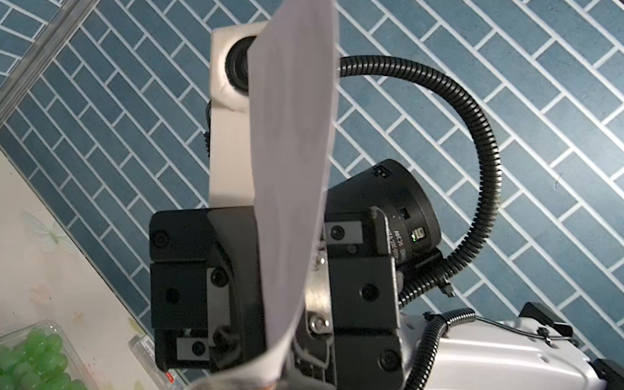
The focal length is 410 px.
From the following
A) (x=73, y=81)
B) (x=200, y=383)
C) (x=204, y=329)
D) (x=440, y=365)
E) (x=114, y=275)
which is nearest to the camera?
(x=200, y=383)

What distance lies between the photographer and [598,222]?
0.701 meters

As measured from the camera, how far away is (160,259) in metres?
0.166

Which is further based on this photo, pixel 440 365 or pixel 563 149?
pixel 563 149

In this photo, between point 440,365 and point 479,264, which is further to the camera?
point 479,264

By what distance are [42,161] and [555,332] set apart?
750 mm

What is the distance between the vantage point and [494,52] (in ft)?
2.186

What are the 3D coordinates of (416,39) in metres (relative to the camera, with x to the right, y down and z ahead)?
(0.141, -0.212, 0.661)

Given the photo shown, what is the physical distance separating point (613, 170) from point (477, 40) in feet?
0.769

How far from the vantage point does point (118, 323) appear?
614mm

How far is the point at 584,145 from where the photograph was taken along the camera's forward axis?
68.6 centimetres

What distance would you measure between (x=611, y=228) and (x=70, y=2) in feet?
2.851

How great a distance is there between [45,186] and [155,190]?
0.738ft

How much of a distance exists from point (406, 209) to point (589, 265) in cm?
55.6

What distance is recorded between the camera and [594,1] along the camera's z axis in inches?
26.03

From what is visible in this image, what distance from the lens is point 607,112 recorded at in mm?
681

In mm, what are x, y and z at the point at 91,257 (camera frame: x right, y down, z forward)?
(-408, 113, 702)

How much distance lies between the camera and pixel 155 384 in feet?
1.974

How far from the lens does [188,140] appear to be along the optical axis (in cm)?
67.6

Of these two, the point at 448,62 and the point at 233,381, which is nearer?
the point at 233,381

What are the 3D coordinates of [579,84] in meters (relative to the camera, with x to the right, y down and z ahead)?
(0.337, -0.142, 0.675)

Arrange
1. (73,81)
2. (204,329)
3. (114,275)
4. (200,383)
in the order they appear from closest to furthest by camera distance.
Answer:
(200,383)
(204,329)
(73,81)
(114,275)

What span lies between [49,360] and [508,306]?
62.5 cm
